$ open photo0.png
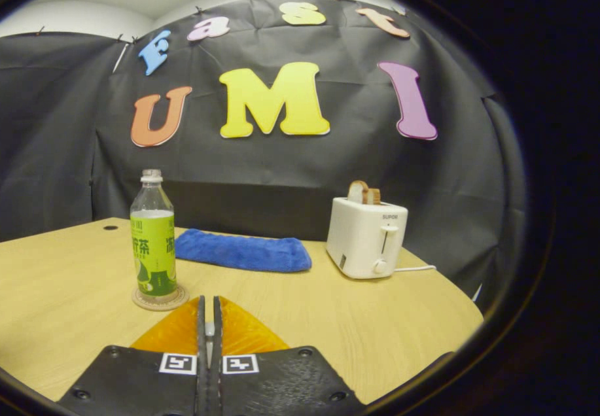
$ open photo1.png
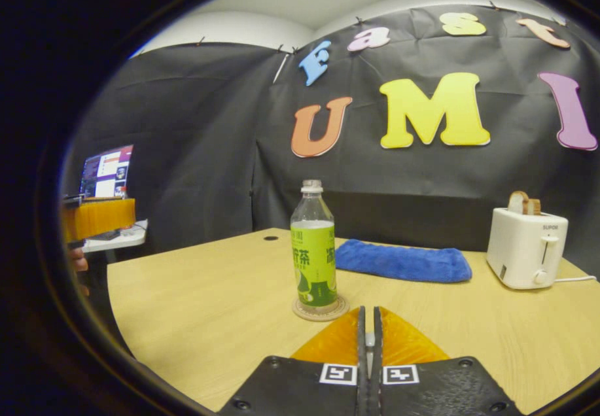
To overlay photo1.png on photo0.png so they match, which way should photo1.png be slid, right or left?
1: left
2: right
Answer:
1
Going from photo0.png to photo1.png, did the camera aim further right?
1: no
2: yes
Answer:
1
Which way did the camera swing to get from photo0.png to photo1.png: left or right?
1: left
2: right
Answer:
1
